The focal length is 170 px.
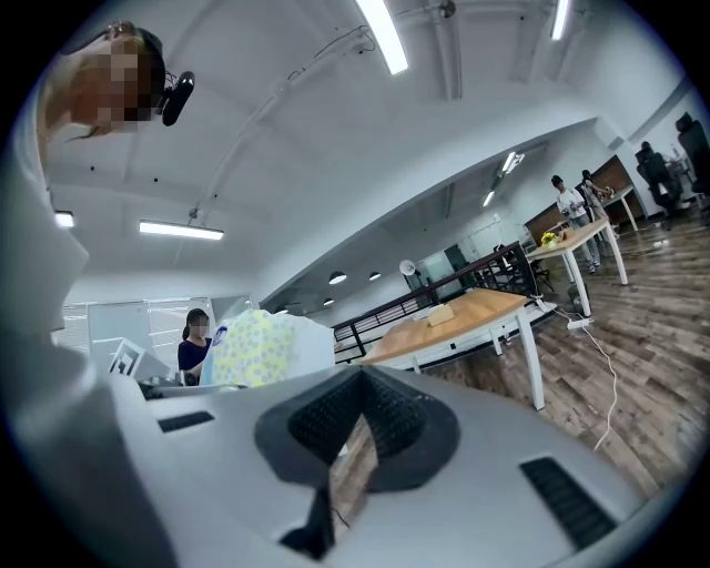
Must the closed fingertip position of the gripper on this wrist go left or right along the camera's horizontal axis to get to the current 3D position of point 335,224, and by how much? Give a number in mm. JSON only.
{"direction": "left", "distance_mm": 382}

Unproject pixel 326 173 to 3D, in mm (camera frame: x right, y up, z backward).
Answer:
(-602, 2006, -2734)

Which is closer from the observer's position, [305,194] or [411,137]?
[411,137]

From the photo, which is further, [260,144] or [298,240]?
[298,240]

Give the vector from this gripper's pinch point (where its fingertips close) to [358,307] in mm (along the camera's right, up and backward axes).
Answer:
(-16, -1056, -7102)

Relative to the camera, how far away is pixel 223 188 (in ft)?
7.182

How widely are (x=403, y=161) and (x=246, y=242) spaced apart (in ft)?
12.083

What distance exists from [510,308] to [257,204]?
3.897m

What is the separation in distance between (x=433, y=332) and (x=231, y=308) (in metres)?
4.000

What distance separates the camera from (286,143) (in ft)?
6.816

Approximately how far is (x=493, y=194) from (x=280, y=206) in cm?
683.4

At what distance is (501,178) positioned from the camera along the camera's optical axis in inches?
138.61

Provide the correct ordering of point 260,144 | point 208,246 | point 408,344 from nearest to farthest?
point 408,344 → point 260,144 → point 208,246

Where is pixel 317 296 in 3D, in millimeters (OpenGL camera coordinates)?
(-1761, -609, -6939)

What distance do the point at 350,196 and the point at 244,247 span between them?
2.823 m

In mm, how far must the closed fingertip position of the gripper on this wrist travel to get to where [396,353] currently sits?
935

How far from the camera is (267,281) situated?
134.11 inches

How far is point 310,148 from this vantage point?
231.0 centimetres

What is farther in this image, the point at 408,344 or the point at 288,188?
the point at 288,188

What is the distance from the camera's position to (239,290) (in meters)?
3.201

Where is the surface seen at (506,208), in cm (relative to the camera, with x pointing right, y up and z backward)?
(593.1, 300.8, -512.2)

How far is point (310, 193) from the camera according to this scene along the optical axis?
9.507 feet

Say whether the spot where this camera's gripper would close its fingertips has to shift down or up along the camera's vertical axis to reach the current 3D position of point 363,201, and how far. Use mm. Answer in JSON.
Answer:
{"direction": "up", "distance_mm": 1303}

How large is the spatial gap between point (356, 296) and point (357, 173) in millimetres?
5420

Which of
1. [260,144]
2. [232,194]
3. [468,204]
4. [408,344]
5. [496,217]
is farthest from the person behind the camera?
[468,204]

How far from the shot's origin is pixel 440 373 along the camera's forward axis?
1688 mm

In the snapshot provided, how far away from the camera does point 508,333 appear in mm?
1473
